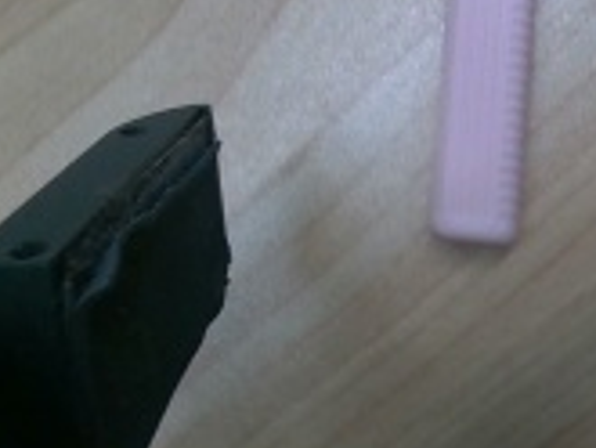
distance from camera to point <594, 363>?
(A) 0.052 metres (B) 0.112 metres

B

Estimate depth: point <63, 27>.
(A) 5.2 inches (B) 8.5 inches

A

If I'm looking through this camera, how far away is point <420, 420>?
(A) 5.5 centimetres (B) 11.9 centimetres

B

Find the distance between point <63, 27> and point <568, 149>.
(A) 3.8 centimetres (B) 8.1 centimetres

B

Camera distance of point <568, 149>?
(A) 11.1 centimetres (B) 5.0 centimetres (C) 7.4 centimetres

A

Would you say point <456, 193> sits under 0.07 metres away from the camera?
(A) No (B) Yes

A

